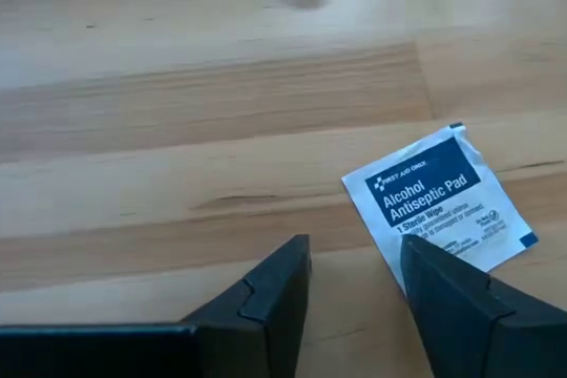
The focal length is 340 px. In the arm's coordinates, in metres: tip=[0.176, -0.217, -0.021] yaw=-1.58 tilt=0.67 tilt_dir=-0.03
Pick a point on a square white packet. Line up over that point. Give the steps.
Square white packet: pixel (437, 205)
Spot straight below the gripper: (361, 246)
Offset right in the image ~ 0.027 m
Offset up in the image ~ 0.014 m
Image right, in the arm's axes = (cos(yaw), sin(yaw)) = (cos(-1.58), sin(-1.58)) = (-0.009, -1.000)
Image up, in the arm's axes = (-sin(yaw), cos(yaw)) = (1.000, -0.009)
Move = offset right * image right + offset up * image up = 0.027 * (-0.009, -1.000) + 0.014 * (1.000, -0.009) = (0.014, -0.027) m
New position = tip + move = (0.176, -0.217) + (0.014, -0.027) = (0.190, -0.244) m
Distance to move = sqrt(0.014**2 + (-0.027)**2) = 0.030 m
Lined up to begin with (within 0.02 m)? 0.030 >= 0.02, so no
